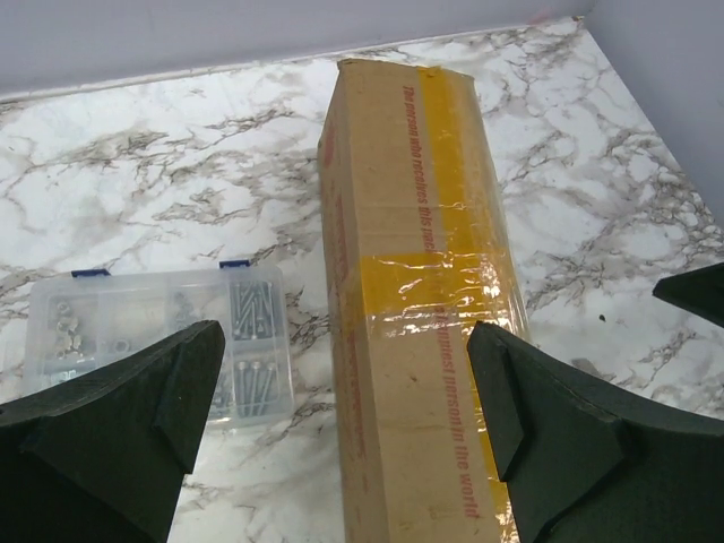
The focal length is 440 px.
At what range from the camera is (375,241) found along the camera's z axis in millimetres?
327

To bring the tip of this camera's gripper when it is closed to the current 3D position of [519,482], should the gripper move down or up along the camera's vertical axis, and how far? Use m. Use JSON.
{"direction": "down", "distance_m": 0.033}

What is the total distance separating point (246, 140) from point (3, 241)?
249mm

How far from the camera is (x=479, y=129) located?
0.390 m

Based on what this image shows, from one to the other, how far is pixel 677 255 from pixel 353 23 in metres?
0.520

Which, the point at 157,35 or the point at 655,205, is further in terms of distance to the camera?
the point at 655,205

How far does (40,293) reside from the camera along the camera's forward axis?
38.9 centimetres

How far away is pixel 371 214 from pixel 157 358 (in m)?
0.244

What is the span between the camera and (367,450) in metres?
0.304

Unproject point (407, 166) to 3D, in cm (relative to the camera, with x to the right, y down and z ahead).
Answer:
(3.4, -8.8, 35.6)

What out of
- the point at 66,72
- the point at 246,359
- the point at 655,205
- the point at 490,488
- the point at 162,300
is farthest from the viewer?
the point at 655,205

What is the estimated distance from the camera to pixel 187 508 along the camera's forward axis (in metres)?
0.362

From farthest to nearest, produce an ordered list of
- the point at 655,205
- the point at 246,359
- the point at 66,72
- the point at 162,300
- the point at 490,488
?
1. the point at 655,205
2. the point at 66,72
3. the point at 162,300
4. the point at 246,359
5. the point at 490,488

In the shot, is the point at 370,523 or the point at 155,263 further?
the point at 155,263

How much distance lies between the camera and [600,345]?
1.666 feet

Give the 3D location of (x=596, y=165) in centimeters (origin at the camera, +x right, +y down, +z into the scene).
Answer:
(31.9, -15.4, 60.8)

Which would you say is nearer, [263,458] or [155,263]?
[263,458]

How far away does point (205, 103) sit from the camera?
0.499 m

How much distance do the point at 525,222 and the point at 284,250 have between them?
296 mm

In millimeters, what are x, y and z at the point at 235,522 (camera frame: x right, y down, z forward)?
(-108, 204, 366)

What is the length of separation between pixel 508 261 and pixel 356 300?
0.407 ft

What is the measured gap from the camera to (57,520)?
0.241 feet

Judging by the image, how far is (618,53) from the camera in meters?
0.704

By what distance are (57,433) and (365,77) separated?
367 mm

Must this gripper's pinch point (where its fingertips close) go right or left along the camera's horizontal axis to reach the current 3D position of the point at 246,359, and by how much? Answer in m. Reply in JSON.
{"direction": "left", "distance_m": 0.095}

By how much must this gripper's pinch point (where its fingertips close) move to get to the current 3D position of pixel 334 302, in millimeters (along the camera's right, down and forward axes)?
(-22, 4, 256)

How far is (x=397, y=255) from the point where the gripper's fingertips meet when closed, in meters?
0.184
